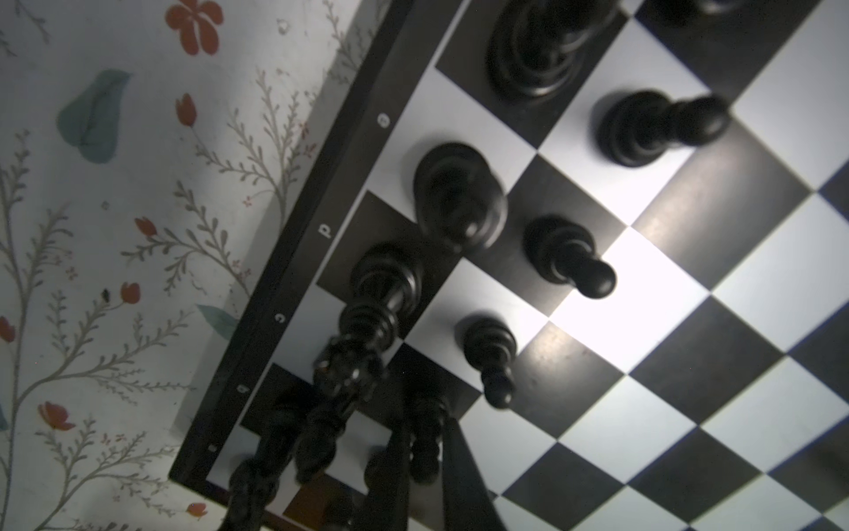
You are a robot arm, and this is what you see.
Query: Where do I need to move, side to side and up and down, to be pointing at the black pawn near column 425, row 437? (Unit: cm)
Result: 0.1 right, 0.5 up
